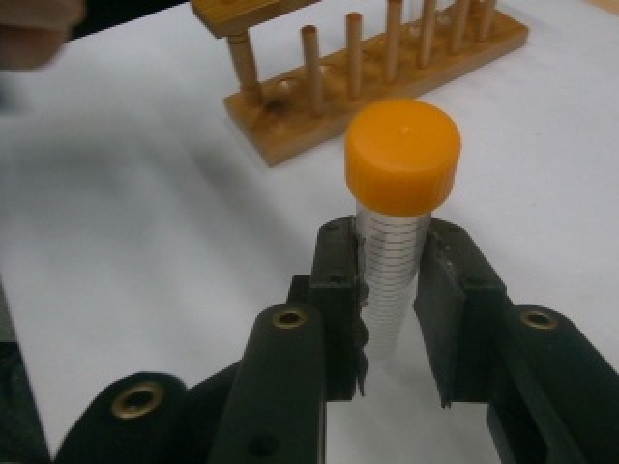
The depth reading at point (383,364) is 7.7 in.
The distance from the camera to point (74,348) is 8.7 in.
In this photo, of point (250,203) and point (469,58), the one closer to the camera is point (250,203).
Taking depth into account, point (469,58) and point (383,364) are 9.3 in apart.
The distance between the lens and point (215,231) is 10.0 in.
